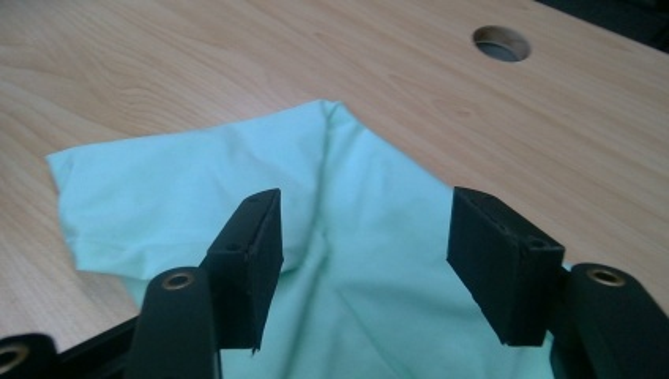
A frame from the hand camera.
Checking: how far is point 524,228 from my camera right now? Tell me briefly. The camera is 7.6 cm from point 524,228.
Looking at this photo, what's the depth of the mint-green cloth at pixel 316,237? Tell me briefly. Maybe 18.8 cm.
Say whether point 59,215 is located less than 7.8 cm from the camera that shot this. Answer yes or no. No
